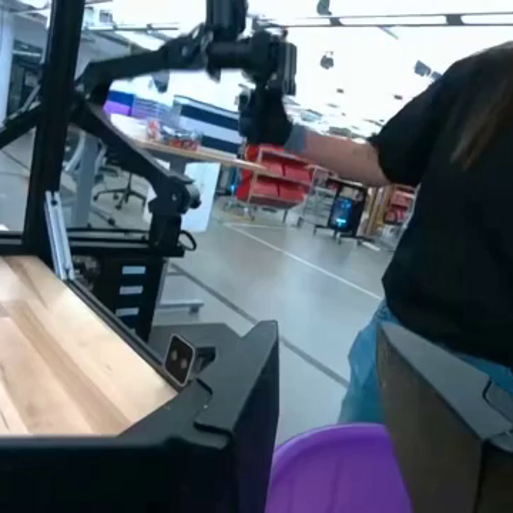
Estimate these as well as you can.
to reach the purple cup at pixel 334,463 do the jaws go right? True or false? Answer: true
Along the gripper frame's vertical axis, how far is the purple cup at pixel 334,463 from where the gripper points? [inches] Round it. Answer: 4 down
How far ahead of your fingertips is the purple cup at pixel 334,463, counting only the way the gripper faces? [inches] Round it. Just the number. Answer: 3
